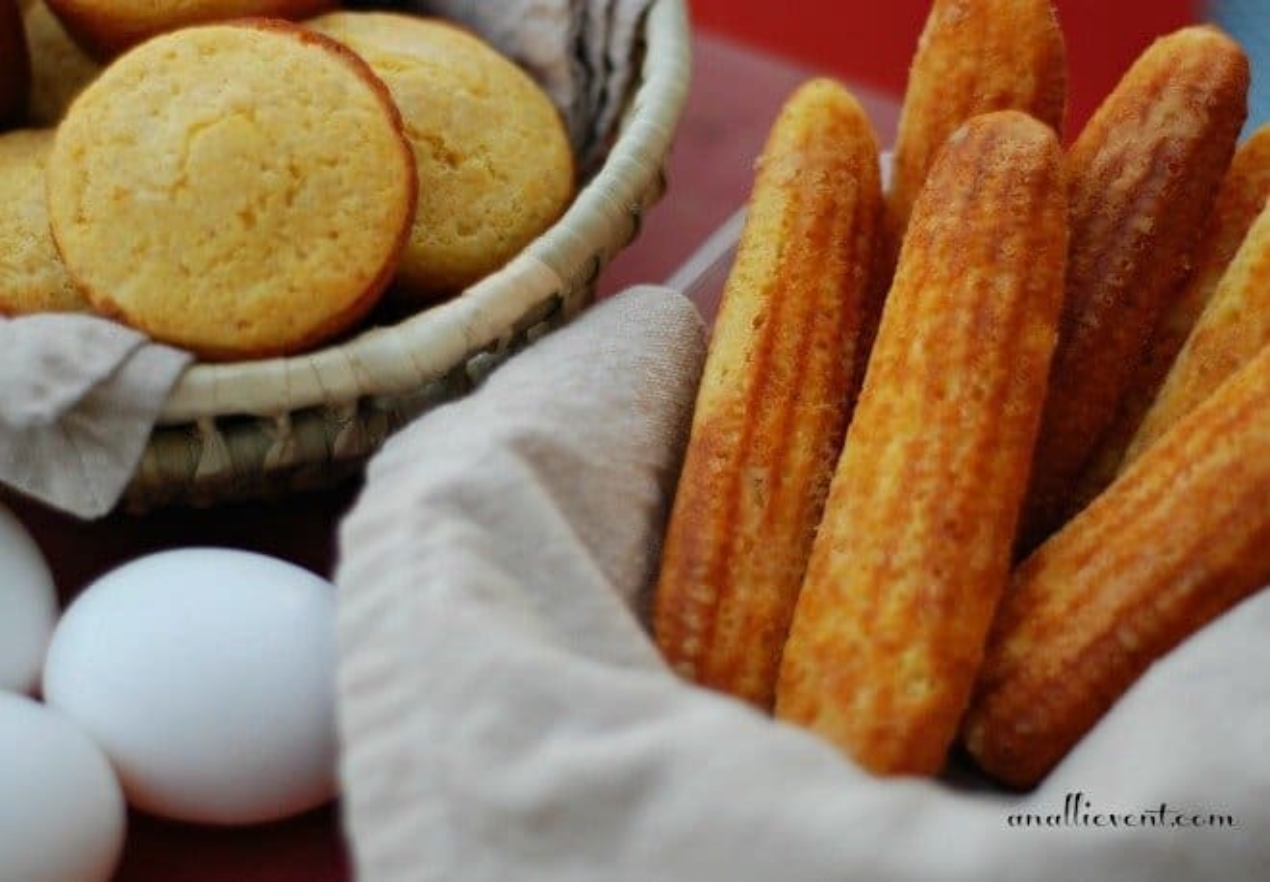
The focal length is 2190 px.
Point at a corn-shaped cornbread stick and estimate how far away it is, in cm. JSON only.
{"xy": [932, 459], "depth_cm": 36.2}
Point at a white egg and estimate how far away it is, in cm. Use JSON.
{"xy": [206, 684], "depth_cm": 37.9}
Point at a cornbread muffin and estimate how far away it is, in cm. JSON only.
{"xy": [233, 189], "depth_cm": 42.1}
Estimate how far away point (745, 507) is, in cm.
38.0
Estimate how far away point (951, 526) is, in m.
0.357
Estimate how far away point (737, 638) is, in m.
0.372
